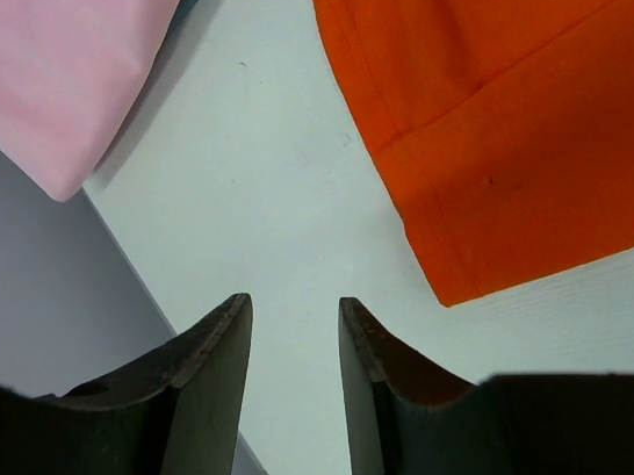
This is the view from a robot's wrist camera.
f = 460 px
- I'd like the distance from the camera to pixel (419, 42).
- It's 0.207 m away.
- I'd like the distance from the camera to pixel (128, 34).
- It's 0.240 m away.
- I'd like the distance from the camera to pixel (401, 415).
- It's 0.058 m away.
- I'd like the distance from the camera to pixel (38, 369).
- It's 0.355 m away.
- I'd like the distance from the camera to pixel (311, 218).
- It's 0.283 m away.
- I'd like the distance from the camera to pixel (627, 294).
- It's 0.216 m away.
